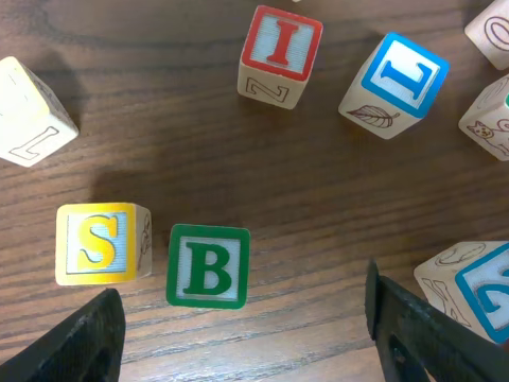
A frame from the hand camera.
### Reading the picture like a line of English text, which of the blue-lettered cube at <479, 282> or the block at <390, 96> would you reach first?
A) the blue-lettered cube
B) the block
B

### In an unmirrored copy of the camera image, which side of the blue-lettered cube at <479, 282> would the block at <390, 96> appear on: left or right?
A) right
B) left
B

